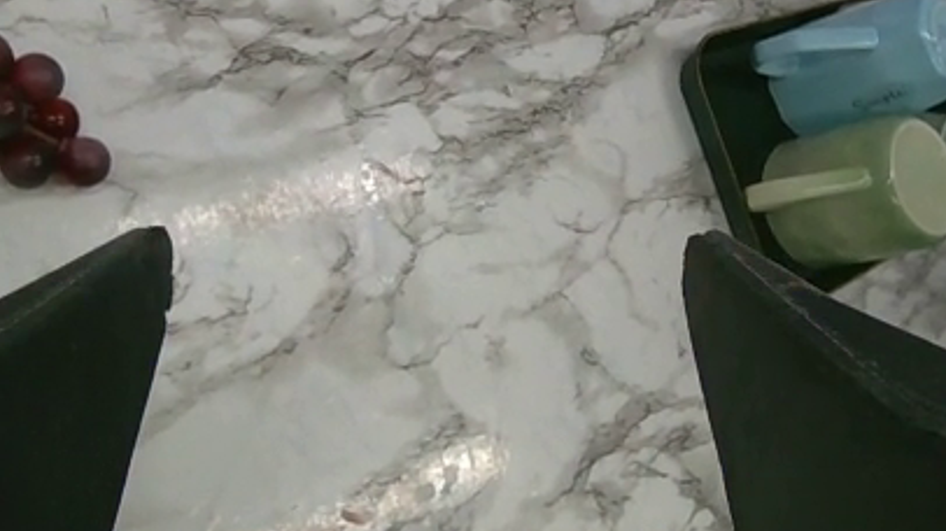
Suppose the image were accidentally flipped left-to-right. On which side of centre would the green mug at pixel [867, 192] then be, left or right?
left
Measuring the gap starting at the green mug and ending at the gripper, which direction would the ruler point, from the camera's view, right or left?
left
